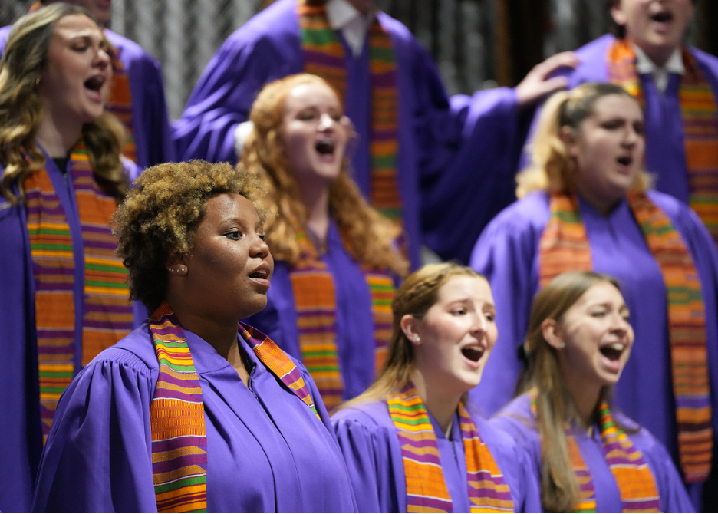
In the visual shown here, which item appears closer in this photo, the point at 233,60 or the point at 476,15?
the point at 233,60

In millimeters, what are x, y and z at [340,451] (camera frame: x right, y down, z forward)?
(-42, 439, 4738)

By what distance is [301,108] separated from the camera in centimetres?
785

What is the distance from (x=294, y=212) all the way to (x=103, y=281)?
1.37 meters

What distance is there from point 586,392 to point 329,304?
966mm

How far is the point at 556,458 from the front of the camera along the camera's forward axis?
6.75 metres

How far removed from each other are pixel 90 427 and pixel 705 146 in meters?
6.09

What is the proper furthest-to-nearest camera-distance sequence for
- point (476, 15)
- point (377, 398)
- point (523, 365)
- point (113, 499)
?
1. point (476, 15)
2. point (523, 365)
3. point (377, 398)
4. point (113, 499)

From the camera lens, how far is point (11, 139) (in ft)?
20.7

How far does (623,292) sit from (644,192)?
0.71 metres

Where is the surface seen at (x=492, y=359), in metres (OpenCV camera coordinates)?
(0.51, 0.39, 8.02)

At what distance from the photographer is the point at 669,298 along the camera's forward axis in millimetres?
8383

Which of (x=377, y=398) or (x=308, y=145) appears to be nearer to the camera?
(x=377, y=398)

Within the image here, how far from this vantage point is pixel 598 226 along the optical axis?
8523mm

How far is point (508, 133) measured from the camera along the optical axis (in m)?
9.80

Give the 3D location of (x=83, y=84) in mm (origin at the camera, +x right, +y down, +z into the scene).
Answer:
(-876, -549, 6687)

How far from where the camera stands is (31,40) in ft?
21.6

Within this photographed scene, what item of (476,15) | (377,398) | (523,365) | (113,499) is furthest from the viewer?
(476,15)

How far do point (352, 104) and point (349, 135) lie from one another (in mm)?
1034

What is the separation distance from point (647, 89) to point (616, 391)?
198 centimetres

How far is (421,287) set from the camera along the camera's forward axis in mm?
6613

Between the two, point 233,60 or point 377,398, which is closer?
point 377,398

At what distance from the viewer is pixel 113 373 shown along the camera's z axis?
13.5 ft
